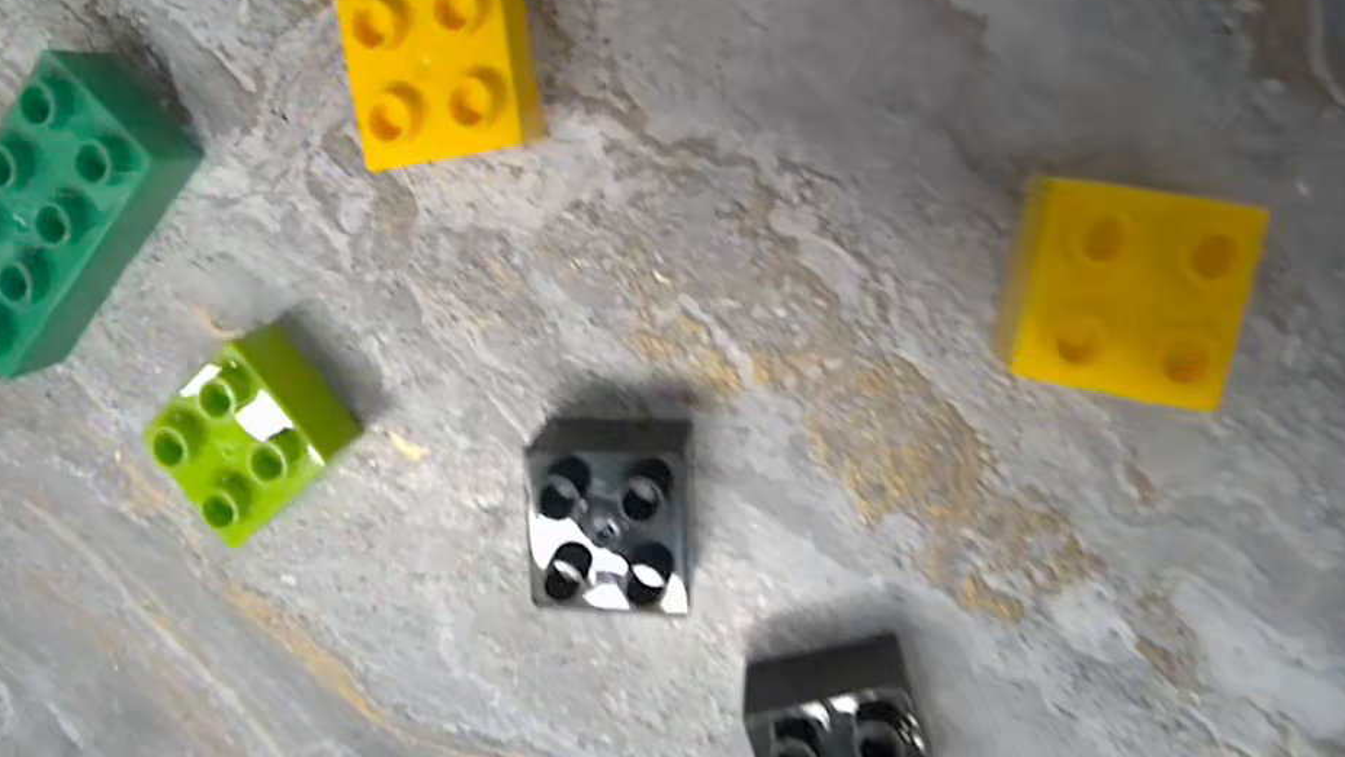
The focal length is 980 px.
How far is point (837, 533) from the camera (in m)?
0.198
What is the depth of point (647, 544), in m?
0.189
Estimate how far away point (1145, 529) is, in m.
0.184
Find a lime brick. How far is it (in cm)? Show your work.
Pixel: (250, 432)
Endpoints: (182, 489), (317, 375)
Size in pixels = sqrt((317 - 182)**2 + (489 - 375)**2) = 177 px
Actual size ~ 3.6 cm
Depth = focal length * actual size / size in pixels = 980 * 3.6 / 177 = 19.9 cm
